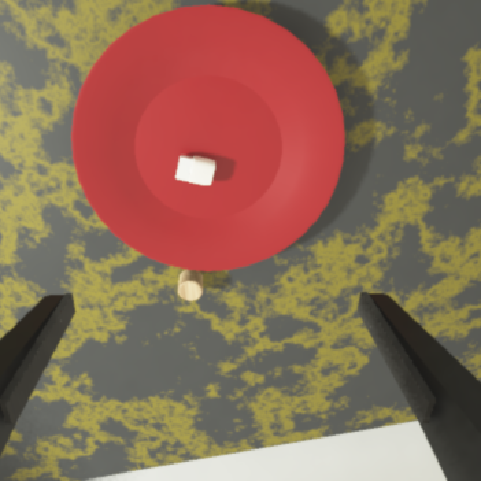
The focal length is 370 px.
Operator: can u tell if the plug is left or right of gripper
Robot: For the plug, it's left.
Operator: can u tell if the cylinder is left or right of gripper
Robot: For the cylinder, it's left.
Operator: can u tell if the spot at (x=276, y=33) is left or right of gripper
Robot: For the spot at (x=276, y=33), it's right.
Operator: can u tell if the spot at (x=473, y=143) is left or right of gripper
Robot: For the spot at (x=473, y=143), it's right.
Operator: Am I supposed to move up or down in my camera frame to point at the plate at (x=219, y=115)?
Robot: Should be up.
